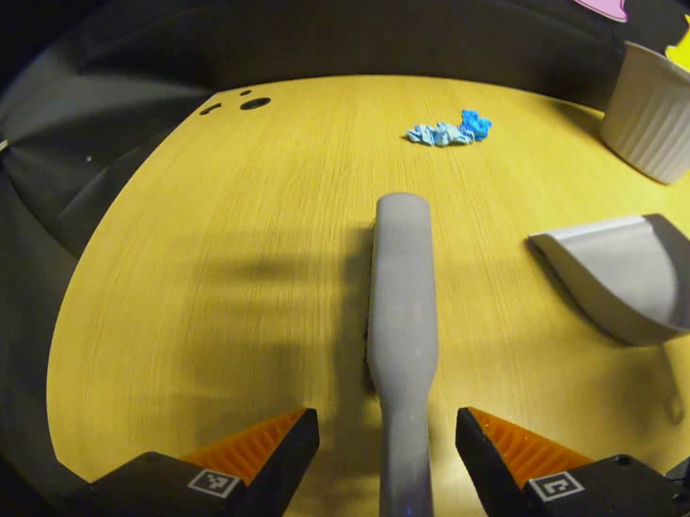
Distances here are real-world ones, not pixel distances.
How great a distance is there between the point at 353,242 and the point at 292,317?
81 millimetres

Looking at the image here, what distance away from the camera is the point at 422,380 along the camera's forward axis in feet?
0.390

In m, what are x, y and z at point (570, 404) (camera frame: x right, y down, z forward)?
(0.152, 0.114, 0.140)

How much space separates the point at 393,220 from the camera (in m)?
0.175

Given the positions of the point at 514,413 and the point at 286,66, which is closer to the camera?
the point at 514,413

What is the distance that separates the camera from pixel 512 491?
2.16 inches

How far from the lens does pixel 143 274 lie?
238 mm

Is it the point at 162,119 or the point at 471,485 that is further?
the point at 162,119

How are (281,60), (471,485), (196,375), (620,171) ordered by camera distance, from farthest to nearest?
1. (281,60)
2. (620,171)
3. (196,375)
4. (471,485)

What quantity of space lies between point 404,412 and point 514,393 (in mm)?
100

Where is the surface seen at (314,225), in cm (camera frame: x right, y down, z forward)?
(-2.6, -3.2, 25.2)

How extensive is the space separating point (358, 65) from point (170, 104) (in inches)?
14.81

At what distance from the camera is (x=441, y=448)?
0.459 feet

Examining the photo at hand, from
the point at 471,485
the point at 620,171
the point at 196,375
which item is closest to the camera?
the point at 471,485

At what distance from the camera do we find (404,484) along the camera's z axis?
0.085m

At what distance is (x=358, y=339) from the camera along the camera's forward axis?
0.618ft

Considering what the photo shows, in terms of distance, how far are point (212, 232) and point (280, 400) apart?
176 millimetres

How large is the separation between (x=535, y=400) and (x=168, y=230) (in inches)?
13.96

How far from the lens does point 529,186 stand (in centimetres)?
27.3

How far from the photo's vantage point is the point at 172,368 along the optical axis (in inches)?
7.24

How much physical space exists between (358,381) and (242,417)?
83 mm

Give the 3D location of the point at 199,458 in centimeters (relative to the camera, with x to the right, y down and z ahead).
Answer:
(-5.9, 8.2, 7.9)

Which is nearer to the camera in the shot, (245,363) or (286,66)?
(245,363)
